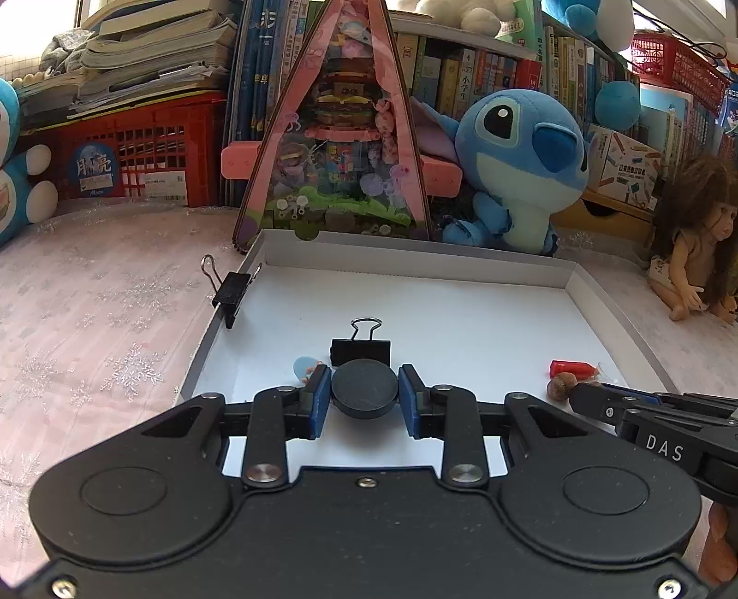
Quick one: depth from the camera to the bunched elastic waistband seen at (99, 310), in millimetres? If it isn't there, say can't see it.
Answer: can't see it
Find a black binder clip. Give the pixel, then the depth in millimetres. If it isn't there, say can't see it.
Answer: (360, 350), 186 mm
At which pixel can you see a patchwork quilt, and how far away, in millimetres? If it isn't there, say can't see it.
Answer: can't see it
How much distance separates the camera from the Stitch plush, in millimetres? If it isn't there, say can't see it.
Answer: The depth is 266 mm.
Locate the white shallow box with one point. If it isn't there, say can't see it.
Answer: (415, 262)
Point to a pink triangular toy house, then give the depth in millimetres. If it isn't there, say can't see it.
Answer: (332, 138), 273 mm
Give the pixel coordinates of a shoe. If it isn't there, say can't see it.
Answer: can't see it
